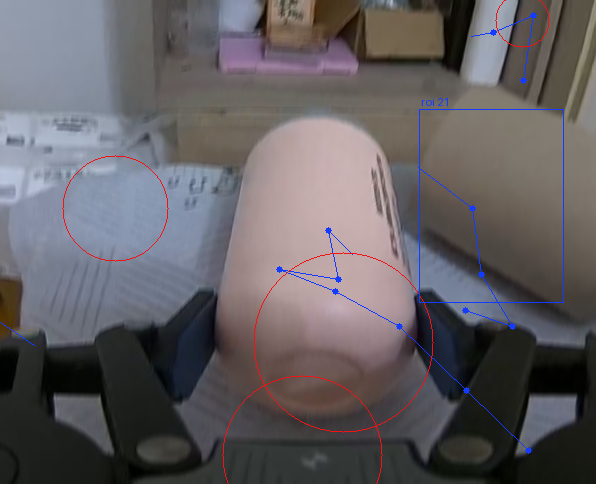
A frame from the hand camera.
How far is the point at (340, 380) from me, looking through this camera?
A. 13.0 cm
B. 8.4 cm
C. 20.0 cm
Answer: A
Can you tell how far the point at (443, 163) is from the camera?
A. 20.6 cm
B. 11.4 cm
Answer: A
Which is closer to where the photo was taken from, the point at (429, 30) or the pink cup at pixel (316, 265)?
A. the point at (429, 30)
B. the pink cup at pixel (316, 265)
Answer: B
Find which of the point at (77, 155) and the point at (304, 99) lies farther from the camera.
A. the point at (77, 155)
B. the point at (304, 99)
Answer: A
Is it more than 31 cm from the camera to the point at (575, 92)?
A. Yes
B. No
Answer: A
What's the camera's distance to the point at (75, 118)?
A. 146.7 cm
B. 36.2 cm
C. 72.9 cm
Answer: C
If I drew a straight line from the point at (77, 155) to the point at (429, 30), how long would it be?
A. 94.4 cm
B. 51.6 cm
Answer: B
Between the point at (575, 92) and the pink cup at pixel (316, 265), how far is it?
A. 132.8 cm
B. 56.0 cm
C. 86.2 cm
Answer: B
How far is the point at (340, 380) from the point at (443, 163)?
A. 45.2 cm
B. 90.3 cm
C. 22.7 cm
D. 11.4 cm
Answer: D
